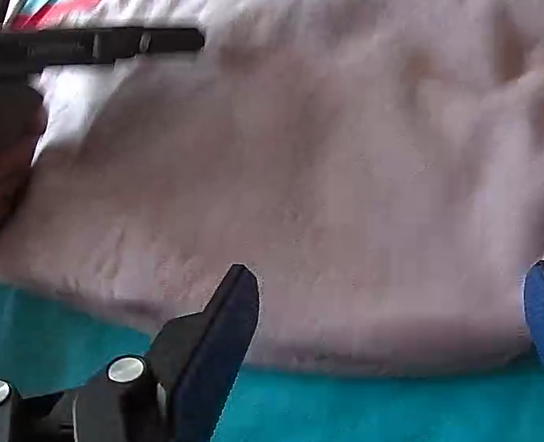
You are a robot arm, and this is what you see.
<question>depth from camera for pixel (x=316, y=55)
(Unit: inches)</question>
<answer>8.6 inches</answer>
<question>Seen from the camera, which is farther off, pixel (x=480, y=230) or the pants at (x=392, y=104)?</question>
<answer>The pants at (x=392, y=104)</answer>
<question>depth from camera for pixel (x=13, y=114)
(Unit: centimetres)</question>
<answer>24.1 centimetres</answer>
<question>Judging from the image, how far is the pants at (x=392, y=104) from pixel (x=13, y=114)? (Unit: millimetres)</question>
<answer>202 millimetres</answer>
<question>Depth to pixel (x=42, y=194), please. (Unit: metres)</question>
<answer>0.260 metres</answer>
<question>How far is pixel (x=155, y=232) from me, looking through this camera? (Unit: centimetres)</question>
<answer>21.0 centimetres</answer>
